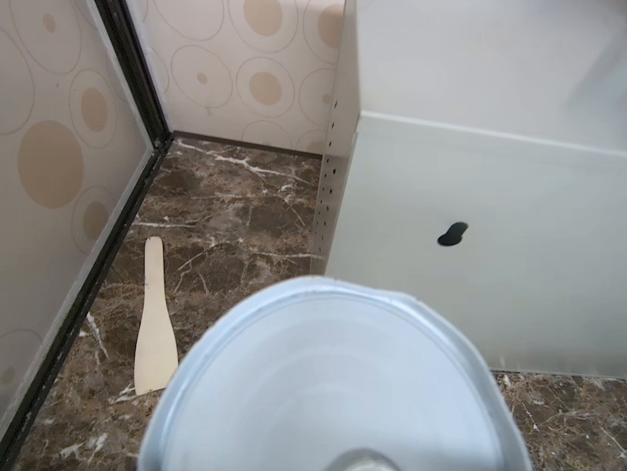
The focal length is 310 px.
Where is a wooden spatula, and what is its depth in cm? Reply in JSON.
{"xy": [155, 346], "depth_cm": 39.9}
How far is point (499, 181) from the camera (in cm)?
15.6
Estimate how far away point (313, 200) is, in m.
0.565
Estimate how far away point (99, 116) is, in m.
0.482
